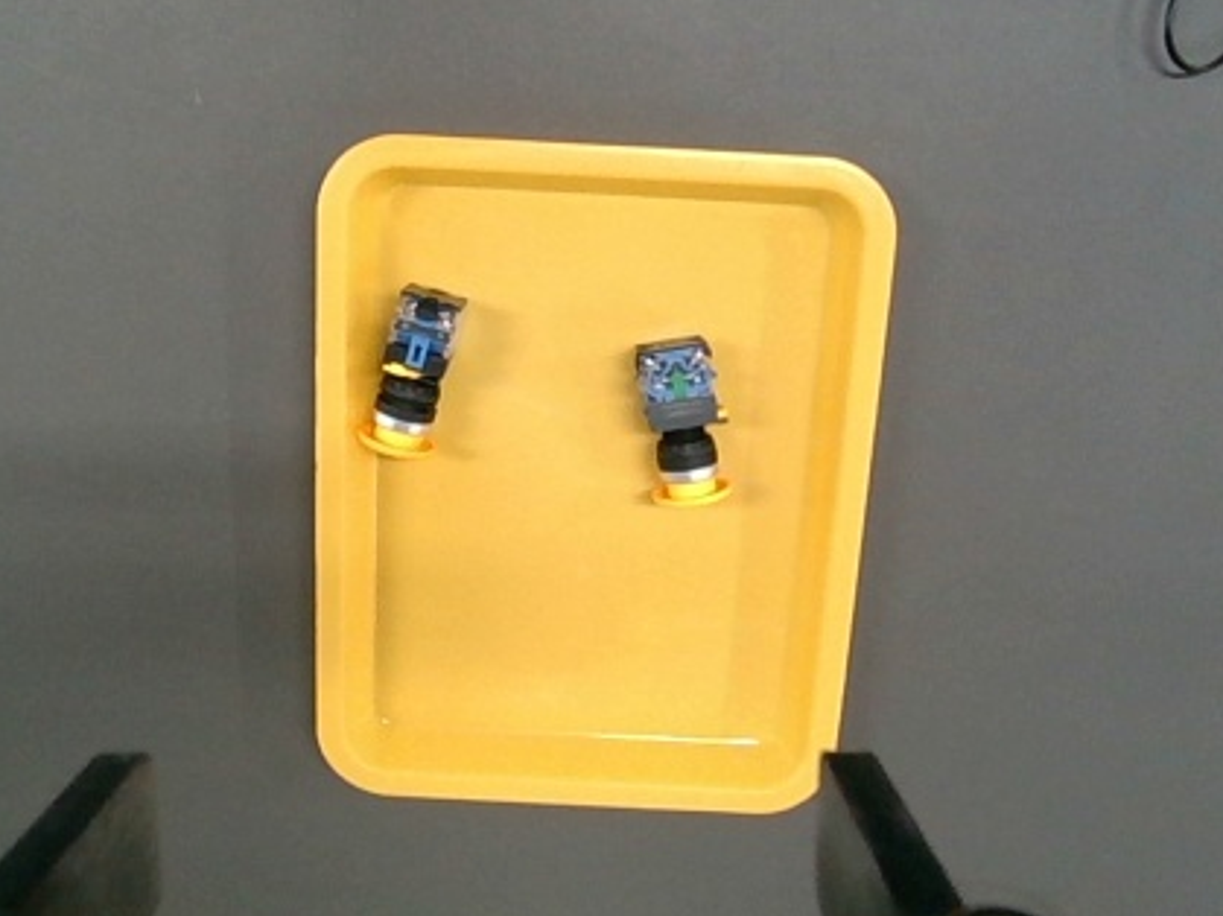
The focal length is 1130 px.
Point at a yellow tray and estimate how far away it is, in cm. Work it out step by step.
Location: (541, 637)
Edge pixels: (577, 803), (610, 148)
Span in the image = sqrt((610 - 577)**2 + (803 - 148)**2) = 656 px
Physical span ~ 33.2 cm
Distance = focal length * physical span / span in the image = 1130 * 33.2 / 656 = 57.2 cm
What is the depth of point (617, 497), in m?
0.572
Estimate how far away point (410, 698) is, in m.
0.599
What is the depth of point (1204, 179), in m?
0.532
